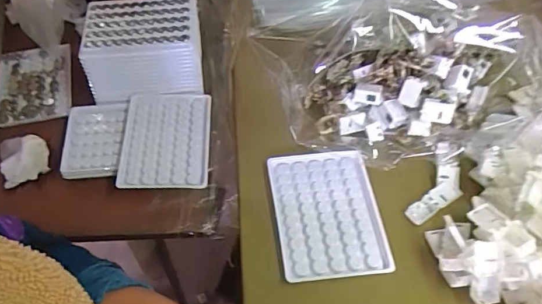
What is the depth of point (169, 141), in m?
0.49
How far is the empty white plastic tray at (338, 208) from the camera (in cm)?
41.5
